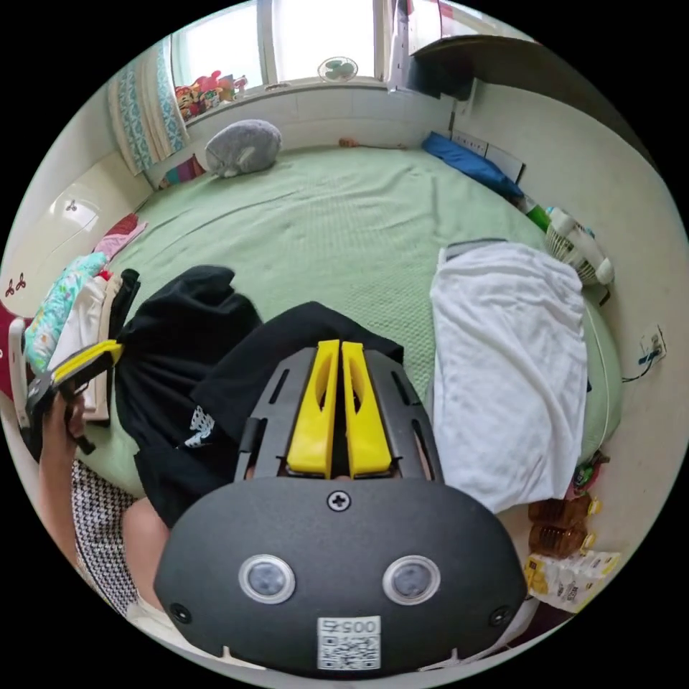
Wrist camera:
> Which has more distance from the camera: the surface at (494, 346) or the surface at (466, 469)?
The surface at (494, 346).
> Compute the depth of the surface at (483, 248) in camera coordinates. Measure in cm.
23.2 cm.
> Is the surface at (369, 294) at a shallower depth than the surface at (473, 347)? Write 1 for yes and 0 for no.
0
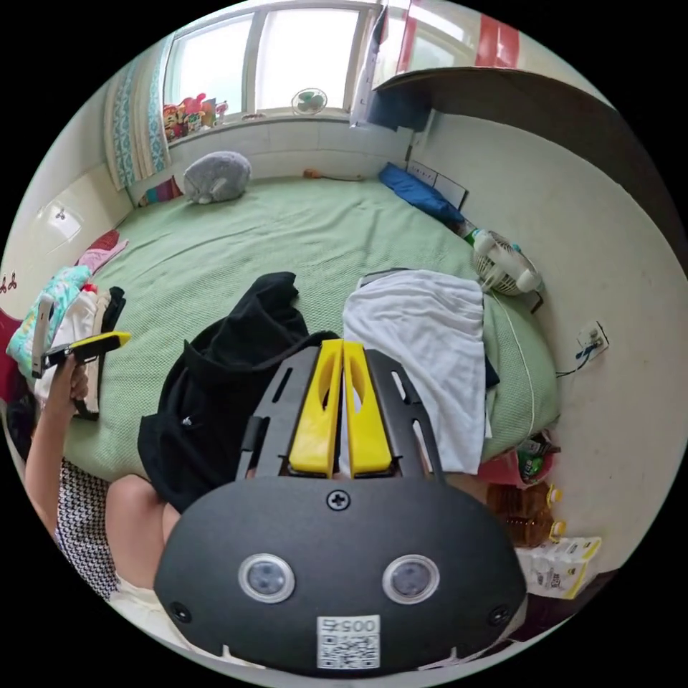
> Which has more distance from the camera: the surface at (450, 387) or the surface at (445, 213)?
The surface at (445, 213).
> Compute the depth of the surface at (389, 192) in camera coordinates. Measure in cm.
91.3 cm.
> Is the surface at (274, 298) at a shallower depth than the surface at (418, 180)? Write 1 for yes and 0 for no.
1
